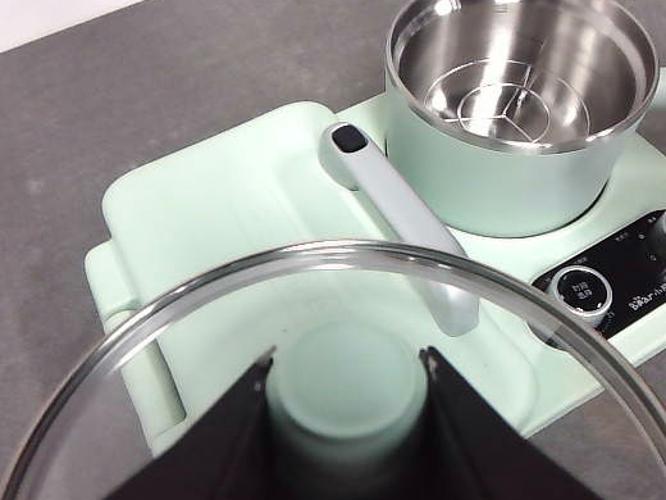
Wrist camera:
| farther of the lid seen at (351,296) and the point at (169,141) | the point at (169,141) |
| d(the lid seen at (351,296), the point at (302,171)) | 16 centimetres |
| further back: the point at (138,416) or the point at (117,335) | the point at (138,416) |
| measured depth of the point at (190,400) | 29 centimetres |
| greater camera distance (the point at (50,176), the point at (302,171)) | the point at (50,176) |
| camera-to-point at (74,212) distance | 48 centimetres |
